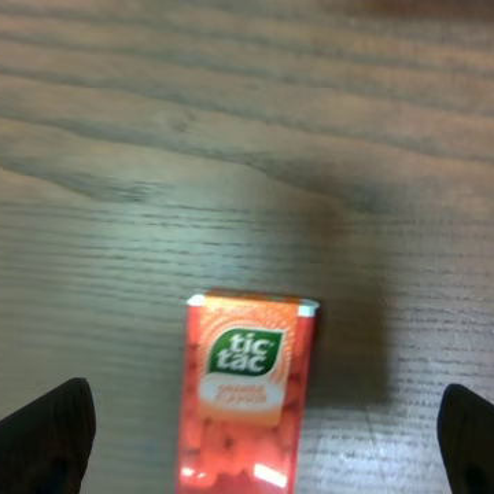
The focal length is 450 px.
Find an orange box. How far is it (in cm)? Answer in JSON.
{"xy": [249, 330], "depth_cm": 13.4}
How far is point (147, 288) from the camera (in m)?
0.148
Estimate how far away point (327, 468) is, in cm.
14.6
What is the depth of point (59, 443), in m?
0.086
